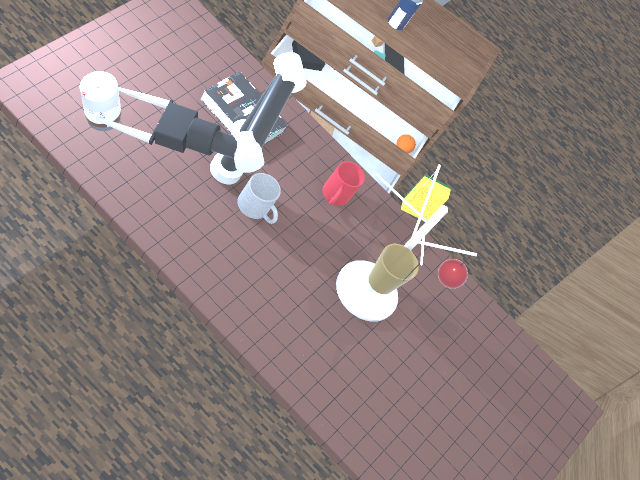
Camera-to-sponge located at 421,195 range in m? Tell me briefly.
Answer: Close to 2.61 m.
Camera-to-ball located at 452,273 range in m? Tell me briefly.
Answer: Close to 2.49 m.
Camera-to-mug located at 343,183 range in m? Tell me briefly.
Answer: Close to 2.68 m.
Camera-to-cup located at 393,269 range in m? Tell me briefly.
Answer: Close to 2.51 m.
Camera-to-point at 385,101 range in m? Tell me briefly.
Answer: Close to 3.78 m.
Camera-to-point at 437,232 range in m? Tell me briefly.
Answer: Close to 4.08 m.
